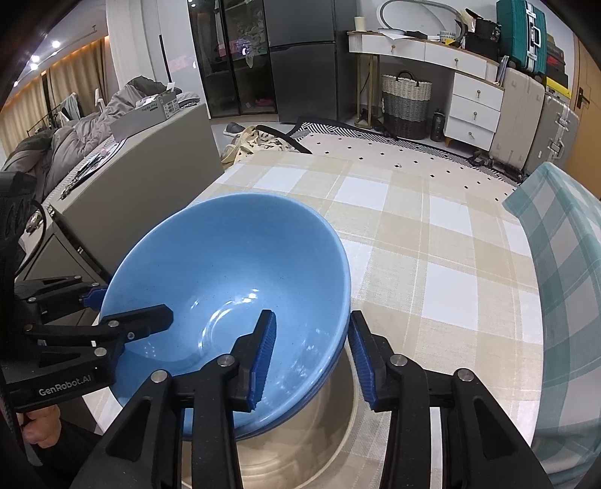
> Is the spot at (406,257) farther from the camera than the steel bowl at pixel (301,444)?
yes
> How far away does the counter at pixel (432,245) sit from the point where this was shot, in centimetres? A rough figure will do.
28 cm
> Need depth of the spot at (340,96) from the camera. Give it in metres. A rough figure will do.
1.30 m
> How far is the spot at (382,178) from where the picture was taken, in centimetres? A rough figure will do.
38 cm
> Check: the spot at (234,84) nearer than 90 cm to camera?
no
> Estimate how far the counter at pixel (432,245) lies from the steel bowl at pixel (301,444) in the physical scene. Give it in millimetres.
275 mm
